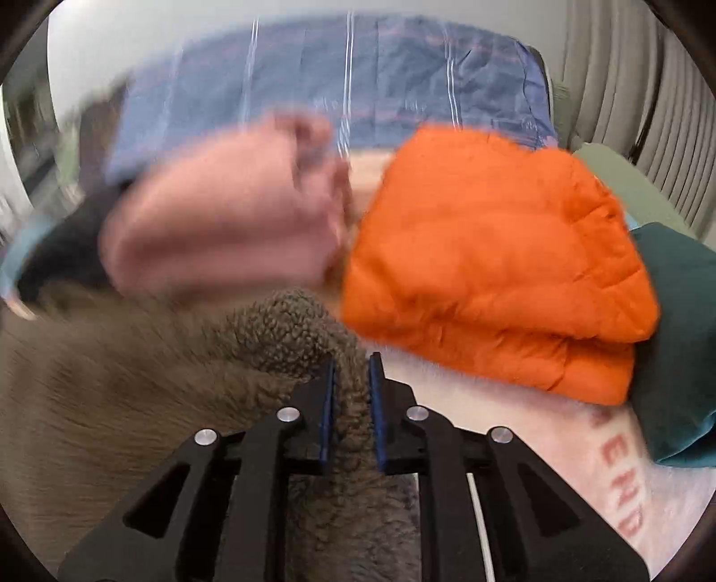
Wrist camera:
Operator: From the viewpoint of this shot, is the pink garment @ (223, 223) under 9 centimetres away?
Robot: No.
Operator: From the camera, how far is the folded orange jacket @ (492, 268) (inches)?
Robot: 5.3
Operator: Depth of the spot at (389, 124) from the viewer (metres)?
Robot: 0.644
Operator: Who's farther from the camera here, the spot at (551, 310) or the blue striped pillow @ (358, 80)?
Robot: blue striped pillow @ (358, 80)
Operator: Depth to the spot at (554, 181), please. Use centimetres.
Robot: 17.3
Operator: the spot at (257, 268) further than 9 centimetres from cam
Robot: Yes.
